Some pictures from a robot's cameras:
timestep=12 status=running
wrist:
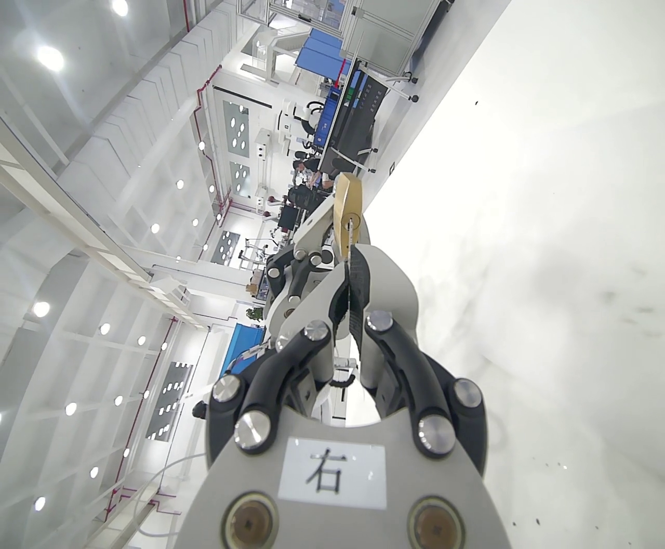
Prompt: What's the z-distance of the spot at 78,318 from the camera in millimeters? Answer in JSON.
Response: {"result_mm": 3189}

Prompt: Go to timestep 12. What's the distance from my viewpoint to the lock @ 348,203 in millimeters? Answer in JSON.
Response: {"result_mm": 142}

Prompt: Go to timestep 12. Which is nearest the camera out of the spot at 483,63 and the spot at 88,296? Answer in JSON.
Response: {"result": "spot at 483,63"}

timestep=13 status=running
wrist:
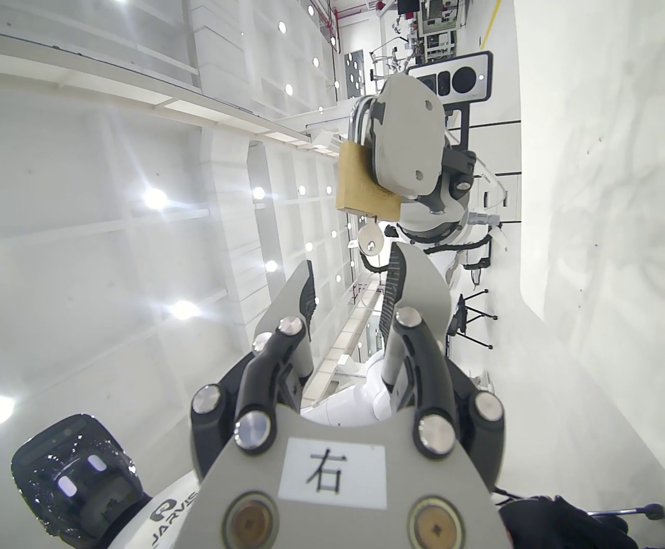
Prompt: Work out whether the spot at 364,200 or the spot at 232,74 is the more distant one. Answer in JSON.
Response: {"result": "spot at 232,74"}

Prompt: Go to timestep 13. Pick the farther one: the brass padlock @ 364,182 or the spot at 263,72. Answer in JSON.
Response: {"result": "spot at 263,72"}

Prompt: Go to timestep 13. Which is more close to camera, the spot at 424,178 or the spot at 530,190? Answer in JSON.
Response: {"result": "spot at 424,178"}

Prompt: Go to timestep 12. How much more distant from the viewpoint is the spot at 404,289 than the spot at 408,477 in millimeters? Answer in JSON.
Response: {"result_mm": 49}

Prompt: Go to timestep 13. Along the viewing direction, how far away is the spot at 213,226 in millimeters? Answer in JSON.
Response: {"result_mm": 3859}

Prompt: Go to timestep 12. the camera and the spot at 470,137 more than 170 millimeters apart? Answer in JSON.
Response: {"result": true}

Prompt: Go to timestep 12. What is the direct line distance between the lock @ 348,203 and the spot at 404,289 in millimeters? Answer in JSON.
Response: {"result_mm": 65}

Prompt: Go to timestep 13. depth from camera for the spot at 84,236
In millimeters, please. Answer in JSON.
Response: {"result_mm": 2482}

